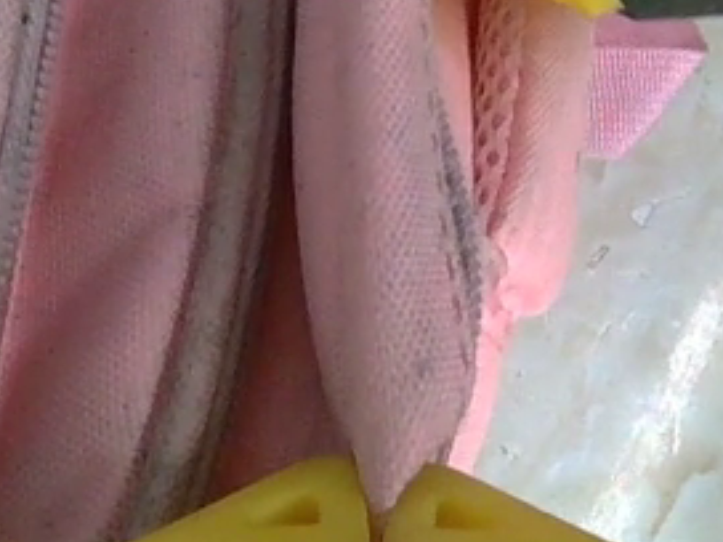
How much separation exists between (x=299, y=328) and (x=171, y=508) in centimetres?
2.0

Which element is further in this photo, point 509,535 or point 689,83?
point 689,83

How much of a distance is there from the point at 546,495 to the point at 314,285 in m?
0.155

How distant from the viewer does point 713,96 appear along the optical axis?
261 millimetres

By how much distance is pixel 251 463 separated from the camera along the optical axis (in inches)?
4.09

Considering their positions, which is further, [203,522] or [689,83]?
[689,83]

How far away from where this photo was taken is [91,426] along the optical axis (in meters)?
0.096

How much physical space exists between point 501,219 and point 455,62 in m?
0.021

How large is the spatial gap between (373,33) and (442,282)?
23 millimetres

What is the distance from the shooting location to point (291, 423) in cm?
10.2

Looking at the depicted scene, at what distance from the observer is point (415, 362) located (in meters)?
0.081

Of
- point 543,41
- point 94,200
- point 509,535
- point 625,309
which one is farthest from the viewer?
point 625,309

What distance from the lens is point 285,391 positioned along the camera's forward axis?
0.103m

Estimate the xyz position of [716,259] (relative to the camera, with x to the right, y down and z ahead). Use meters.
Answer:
(0.085, -0.003, 0.253)

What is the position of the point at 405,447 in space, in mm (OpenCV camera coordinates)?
(3, 13, 82)

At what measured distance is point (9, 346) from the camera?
0.099m

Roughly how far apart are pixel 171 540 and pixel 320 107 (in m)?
0.038

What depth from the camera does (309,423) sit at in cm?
10.1

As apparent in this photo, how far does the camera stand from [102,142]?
0.332 ft

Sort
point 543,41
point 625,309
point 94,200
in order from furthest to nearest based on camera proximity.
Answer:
point 625,309 → point 543,41 → point 94,200

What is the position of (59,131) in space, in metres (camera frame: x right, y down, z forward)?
(-0.030, -0.014, 0.103)

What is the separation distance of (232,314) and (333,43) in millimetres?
28

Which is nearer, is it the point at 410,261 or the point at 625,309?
the point at 410,261
